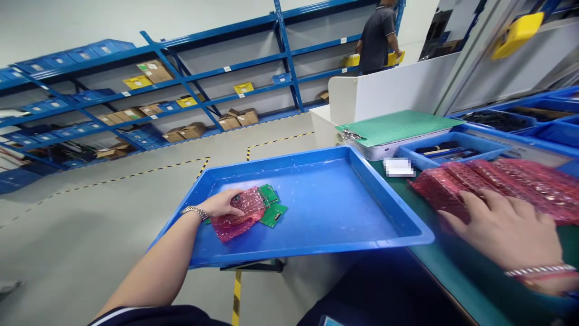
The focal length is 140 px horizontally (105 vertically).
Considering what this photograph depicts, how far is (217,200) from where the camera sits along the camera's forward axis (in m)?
0.336

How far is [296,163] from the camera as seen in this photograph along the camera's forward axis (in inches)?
20.78

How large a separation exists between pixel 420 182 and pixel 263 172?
18.52 inches

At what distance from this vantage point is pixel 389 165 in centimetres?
43.5

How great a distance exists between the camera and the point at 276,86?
2629 millimetres

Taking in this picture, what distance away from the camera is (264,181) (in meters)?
0.507

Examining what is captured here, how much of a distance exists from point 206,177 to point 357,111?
652 mm

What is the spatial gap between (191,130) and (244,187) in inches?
132.06

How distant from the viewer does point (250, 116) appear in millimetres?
3003

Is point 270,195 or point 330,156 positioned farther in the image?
point 330,156

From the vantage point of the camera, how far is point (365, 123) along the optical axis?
0.550m

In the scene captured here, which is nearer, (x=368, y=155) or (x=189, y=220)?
(x=189, y=220)

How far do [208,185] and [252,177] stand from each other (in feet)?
0.539

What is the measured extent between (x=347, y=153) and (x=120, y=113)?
4.353 meters

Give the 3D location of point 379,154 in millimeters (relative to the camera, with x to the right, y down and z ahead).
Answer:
(287, -43, 461)

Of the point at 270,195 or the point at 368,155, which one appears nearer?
the point at 270,195

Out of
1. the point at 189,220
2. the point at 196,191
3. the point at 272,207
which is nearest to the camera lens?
the point at 189,220

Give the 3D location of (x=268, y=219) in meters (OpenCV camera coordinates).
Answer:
(-0.062, 0.196, 0.380)

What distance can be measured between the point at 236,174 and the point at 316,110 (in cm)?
78.2

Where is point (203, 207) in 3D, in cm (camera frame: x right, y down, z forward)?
(-19.8, 12.7, 31.5)

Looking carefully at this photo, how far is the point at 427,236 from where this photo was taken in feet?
0.739

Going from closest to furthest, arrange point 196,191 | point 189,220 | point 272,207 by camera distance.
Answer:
point 189,220 → point 272,207 → point 196,191

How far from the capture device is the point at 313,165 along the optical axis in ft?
1.699
